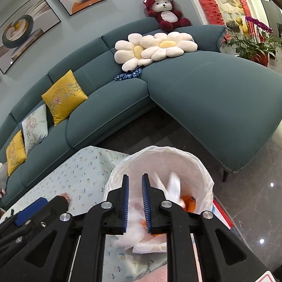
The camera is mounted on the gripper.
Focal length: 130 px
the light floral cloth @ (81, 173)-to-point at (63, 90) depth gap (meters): 0.587
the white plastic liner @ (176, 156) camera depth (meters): 0.336
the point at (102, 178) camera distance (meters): 0.403
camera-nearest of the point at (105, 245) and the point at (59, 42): point at (105, 245)
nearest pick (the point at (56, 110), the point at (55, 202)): point at (55, 202)
